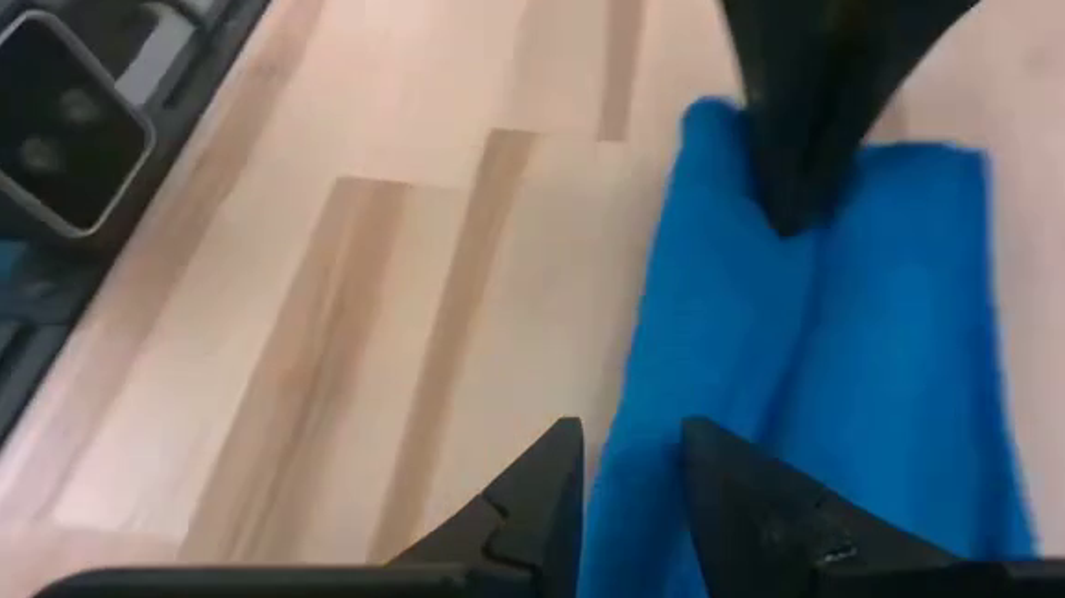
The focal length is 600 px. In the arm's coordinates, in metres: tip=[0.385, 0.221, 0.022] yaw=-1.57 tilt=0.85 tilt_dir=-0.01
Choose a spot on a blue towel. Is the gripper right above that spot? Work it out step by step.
Blue towel: pixel (816, 334)
Spot straight below the gripper: (621, 457)
Gap right in the image ≈ 0.048 m
Gap up in the image ≈ 0.030 m
Image right, in the arm's axes = (cos(yaw), sin(yaw)) = (cos(-1.57), sin(-1.57)) = (0.001, -1.000)
Image up, in the arm's axes = (-sin(yaw), cos(yaw)) = (1.000, 0.001)
Move = gap right * image right + gap up * image up = 0.048 * (0.001, -1.000) + 0.030 * (1.000, 0.001) = (0.030, -0.048) m
Goal = tip + move = (0.385, 0.221) + (0.030, -0.048) = (0.415, 0.173) m
Distance to move = sqrt(0.030^2 + (-0.048)^2) = 0.057 m
Lined up (within 0.02 m)? 0.057 >= 0.02, so no
